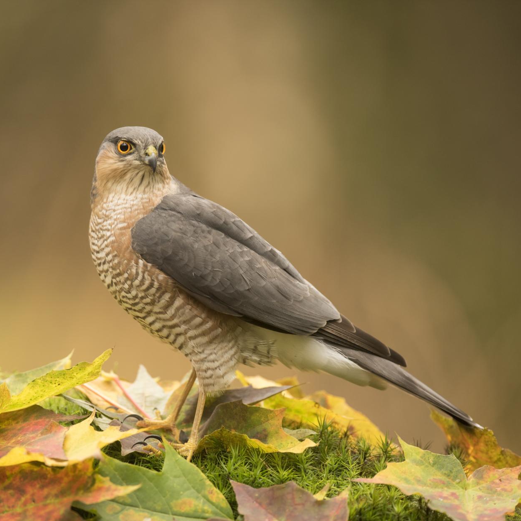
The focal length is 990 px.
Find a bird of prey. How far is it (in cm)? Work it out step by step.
Location: (216, 284)
Edge pixels: (92, 187), (475, 425)
Apparent span = sqrt((475 - 92)^2 + (425 - 187)^2) = 451 px
Physical span ≈ 32.9 cm
Depth = focal length * physical span / apparent span = 990 * 32.9 / 451 = 72.2 cm
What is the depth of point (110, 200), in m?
0.749
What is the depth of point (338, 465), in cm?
65.1
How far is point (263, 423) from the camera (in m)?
0.644
